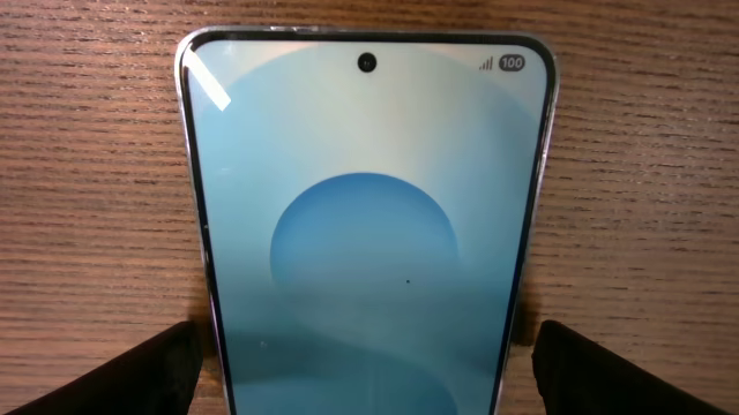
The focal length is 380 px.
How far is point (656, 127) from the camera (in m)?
0.08
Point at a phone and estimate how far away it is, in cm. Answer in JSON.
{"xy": [367, 133], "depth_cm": 7.7}
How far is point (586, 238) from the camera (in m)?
0.09
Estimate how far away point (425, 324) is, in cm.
9.4
